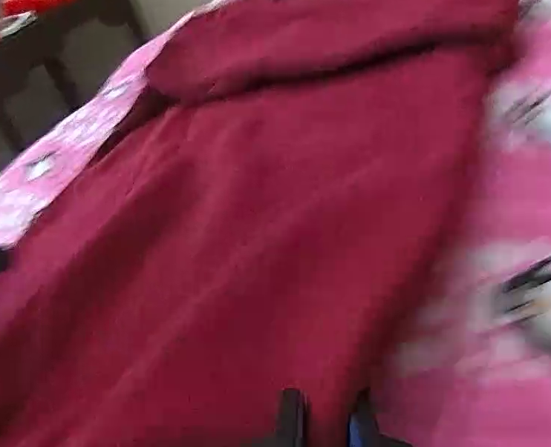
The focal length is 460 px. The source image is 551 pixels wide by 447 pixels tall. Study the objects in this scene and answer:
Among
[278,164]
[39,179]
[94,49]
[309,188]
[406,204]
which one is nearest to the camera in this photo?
[406,204]

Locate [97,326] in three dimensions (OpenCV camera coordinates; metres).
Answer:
(-0.091, 0.050, 0.218)

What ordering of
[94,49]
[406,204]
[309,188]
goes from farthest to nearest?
[94,49] > [309,188] > [406,204]

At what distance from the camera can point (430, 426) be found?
0.121m

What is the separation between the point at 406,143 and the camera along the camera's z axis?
22.4 cm

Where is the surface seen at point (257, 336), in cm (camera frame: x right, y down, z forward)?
(-0.7, 3.9, 15.6)

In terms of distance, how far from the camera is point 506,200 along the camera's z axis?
179mm

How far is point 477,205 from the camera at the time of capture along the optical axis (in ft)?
0.602

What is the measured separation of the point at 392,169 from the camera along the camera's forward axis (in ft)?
0.681

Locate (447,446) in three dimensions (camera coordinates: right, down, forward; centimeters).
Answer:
(4.9, 6.3, 11.4)

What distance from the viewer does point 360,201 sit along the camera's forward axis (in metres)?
0.194

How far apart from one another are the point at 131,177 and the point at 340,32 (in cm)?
19.6

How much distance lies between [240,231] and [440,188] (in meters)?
0.100

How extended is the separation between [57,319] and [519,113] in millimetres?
271

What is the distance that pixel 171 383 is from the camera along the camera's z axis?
147 millimetres

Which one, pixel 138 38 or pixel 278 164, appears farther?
pixel 138 38

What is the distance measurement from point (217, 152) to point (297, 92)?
8.1 centimetres

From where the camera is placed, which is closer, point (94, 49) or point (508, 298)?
point (508, 298)

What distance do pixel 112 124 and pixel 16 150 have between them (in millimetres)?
1290

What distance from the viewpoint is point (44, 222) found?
342 millimetres

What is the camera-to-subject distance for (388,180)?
7.91 inches

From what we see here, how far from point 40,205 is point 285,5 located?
29.7 centimetres

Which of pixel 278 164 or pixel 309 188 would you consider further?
pixel 278 164
